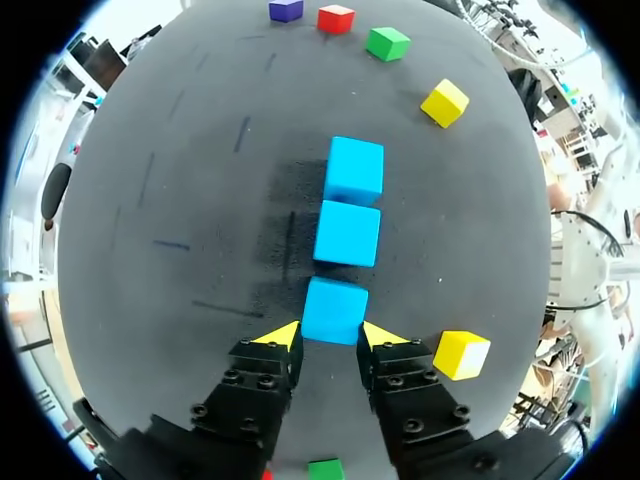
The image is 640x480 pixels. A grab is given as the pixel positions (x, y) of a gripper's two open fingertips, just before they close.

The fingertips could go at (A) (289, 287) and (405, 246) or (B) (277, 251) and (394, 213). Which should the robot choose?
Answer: B

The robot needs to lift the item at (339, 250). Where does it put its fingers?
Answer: [[295, 230], [382, 244]]

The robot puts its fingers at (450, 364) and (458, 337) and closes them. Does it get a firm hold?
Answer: No

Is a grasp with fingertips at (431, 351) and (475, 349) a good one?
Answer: Yes

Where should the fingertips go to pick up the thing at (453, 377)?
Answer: [[443, 384], [463, 313]]

